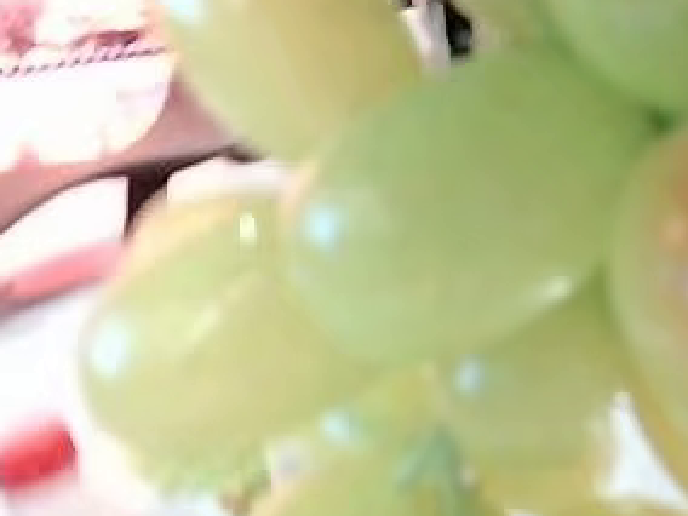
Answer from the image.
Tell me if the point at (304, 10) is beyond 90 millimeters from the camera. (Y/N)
N
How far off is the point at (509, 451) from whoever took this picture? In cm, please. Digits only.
8.0
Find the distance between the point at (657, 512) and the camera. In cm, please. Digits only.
12.1
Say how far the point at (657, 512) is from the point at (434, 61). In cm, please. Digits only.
8.4
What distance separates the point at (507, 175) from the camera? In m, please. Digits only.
0.055
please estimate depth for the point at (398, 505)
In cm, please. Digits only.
8.5
